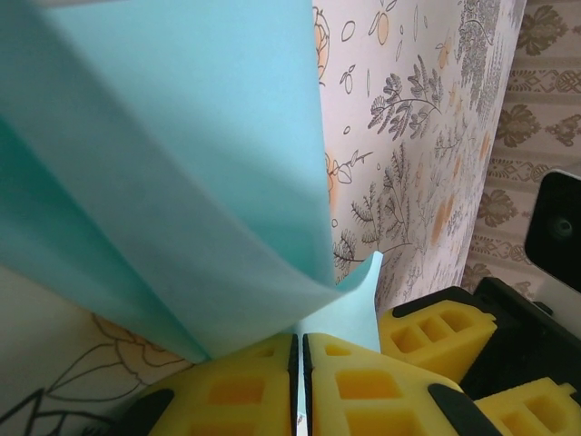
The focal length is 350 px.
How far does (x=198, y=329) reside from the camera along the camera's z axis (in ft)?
0.220

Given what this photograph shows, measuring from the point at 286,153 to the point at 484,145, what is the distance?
450mm

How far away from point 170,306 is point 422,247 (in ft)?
0.733

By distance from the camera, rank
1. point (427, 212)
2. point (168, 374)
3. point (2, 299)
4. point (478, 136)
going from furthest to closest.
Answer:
point (478, 136), point (427, 212), point (168, 374), point (2, 299)

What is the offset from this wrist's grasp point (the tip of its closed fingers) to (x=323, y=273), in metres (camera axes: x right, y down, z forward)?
(0.008, -0.017, 0.017)

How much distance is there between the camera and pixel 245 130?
2.65 inches

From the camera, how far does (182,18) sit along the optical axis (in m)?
0.052

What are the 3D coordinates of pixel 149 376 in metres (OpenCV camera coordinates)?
(-0.027, 0.029, 0.064)

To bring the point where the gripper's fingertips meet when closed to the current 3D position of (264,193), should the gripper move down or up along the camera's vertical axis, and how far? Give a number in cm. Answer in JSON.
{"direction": "up", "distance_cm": 4.0}

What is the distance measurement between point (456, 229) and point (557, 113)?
315 mm

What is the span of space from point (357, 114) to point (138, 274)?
85 millimetres

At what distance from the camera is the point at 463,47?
22.1 centimetres

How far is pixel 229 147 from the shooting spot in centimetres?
6.5

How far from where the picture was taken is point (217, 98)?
0.197 feet

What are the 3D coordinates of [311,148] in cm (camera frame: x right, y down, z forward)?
(0.5, -1.7, 8.8)

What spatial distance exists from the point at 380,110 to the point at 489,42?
0.825 feet

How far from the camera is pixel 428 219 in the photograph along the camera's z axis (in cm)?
25.0

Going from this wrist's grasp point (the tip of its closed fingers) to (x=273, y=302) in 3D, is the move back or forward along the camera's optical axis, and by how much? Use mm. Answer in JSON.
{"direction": "back", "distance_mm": 19}

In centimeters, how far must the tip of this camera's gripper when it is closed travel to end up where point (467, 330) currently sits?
7.8

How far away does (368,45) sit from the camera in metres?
0.109

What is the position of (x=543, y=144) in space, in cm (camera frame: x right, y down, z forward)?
(39.8, -11.7, 55.8)

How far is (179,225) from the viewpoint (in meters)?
0.056

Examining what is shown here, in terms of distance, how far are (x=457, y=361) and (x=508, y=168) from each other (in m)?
0.564

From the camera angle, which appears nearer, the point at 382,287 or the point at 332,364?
the point at 332,364

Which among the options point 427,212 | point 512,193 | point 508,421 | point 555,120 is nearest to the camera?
point 508,421

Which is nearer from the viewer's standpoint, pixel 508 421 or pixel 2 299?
pixel 2 299

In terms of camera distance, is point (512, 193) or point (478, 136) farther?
point (512, 193)
